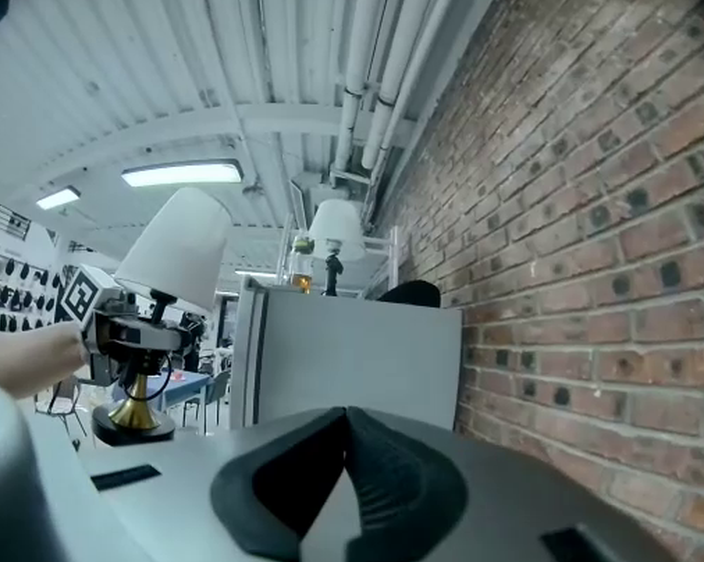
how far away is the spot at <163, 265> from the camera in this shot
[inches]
Roughly 8.9 in

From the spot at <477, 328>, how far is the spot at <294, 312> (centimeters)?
Roughly 49.5 cm

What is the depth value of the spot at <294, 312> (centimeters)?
Roughly 45.6 cm

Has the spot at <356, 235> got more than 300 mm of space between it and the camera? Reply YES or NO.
YES

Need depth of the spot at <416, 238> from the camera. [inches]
Roughly 41.2 in

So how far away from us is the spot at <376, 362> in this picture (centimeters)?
Roughly 45.6 cm

